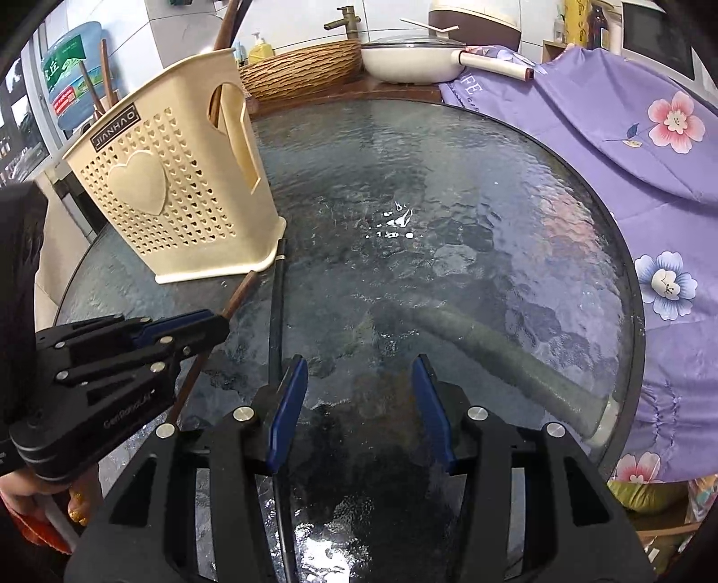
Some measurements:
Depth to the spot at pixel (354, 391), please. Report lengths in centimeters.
About 13.7 centimeters.
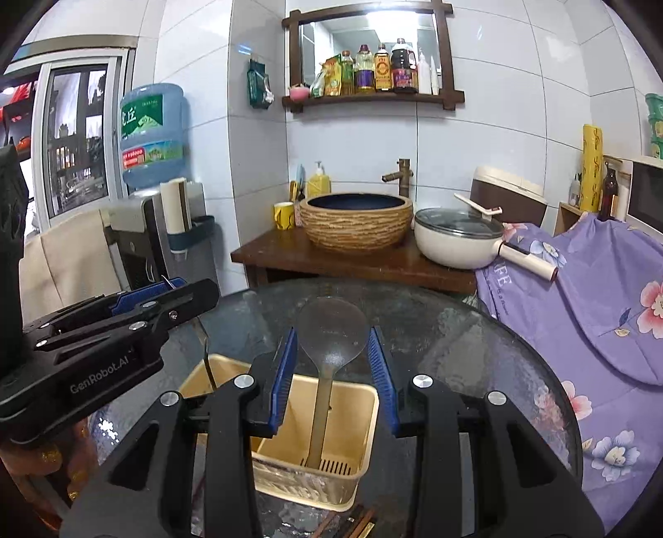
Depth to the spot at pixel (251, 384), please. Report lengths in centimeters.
About 7.4 centimeters.
